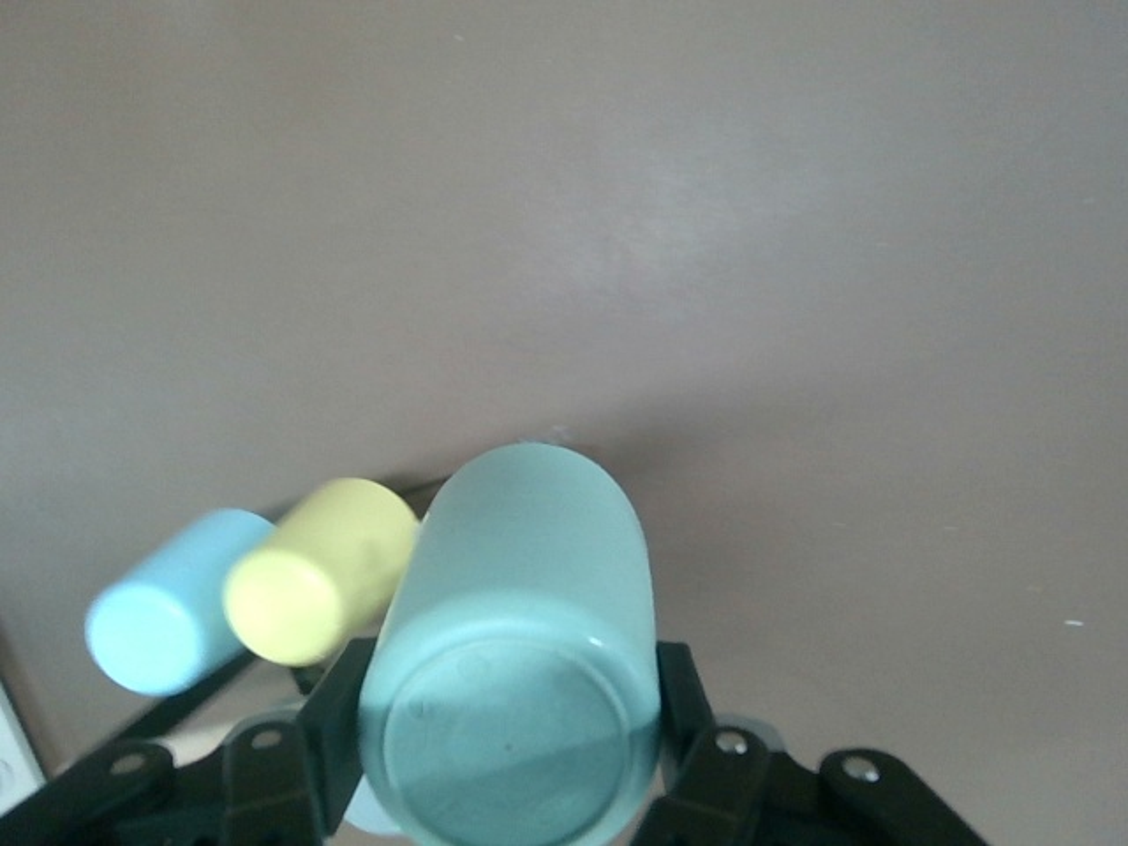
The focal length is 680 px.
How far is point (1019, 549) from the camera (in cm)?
42.7
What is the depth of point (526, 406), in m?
0.445
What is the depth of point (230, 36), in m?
0.429
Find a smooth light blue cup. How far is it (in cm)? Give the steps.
Pixel: (512, 691)
Edges: (378, 645), (654, 645)
Apparent span = 654 - 378 = 276 px
True span ≈ 5.2 cm
Depth = focal length * true span / apparent span = 680 * 5.2 / 276 = 12.8 cm
